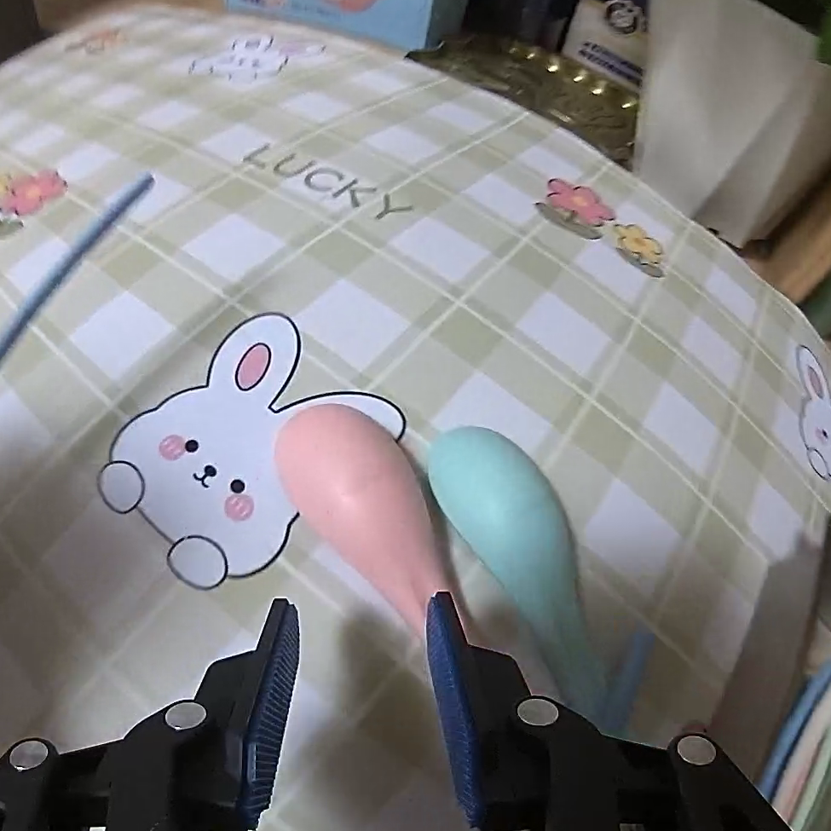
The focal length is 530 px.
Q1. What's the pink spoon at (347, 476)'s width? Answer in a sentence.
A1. That'd be about 3.3 centimetres.

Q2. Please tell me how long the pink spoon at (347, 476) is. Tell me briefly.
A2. Somewhere around 7.1 centimetres.

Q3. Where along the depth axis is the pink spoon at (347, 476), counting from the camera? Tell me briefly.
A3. 15.6 centimetres, roughly.

